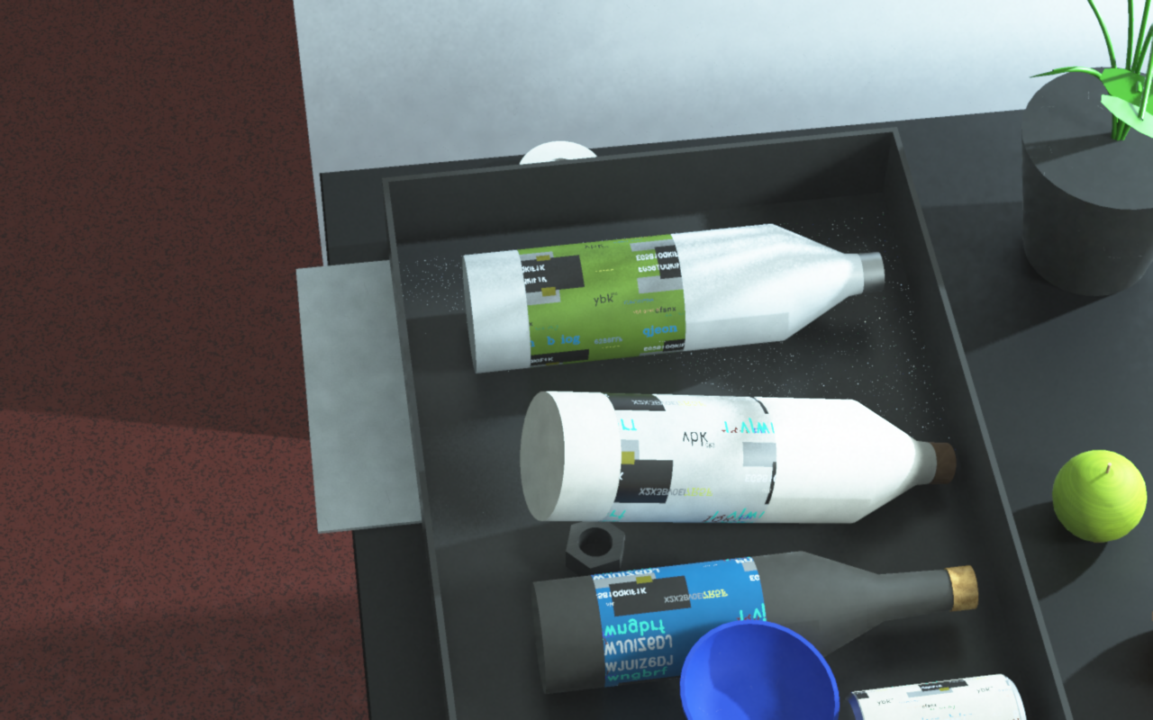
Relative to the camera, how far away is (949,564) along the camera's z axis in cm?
173.2

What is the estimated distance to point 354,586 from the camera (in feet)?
8.594

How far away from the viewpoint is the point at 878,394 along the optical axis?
182.1cm

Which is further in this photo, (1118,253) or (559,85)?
(559,85)

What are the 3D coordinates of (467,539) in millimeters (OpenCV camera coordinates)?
(-78, 128, 1740)

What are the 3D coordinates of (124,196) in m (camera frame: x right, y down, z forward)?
(-0.546, -0.198, 2.945)

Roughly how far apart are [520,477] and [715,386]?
0.549ft

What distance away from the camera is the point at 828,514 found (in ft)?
5.578

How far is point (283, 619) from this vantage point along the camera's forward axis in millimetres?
2594

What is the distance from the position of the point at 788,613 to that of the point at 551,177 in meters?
0.425

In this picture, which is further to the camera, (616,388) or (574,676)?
(616,388)

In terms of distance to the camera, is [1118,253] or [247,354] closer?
[1118,253]

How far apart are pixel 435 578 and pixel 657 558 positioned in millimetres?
180

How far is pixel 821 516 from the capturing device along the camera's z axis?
5.580 feet

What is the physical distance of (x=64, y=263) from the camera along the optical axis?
2882 millimetres

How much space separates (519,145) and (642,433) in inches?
31.03

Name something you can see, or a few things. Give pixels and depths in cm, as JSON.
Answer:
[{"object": "bottle", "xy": [653, 295], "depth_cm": 177.5}]

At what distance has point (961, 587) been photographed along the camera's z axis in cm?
166.1
